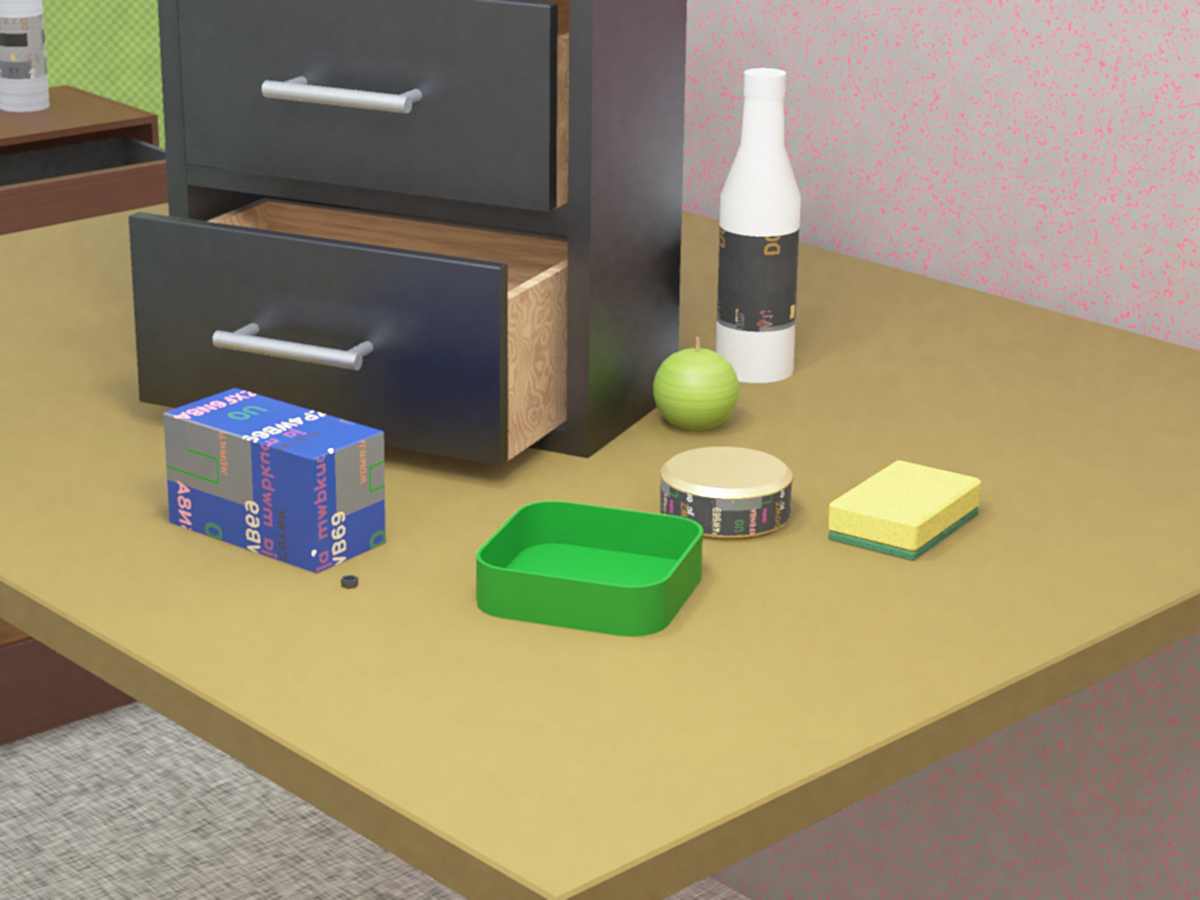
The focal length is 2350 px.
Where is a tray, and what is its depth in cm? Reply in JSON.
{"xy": [590, 557], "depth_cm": 145.8}
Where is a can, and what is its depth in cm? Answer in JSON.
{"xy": [727, 491], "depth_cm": 148.1}
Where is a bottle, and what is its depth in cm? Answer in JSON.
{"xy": [759, 241], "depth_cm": 174.7}
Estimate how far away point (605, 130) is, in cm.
156.8
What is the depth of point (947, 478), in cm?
152.9
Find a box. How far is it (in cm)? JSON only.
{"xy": [276, 479], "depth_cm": 143.4}
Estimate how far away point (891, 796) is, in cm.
226.7
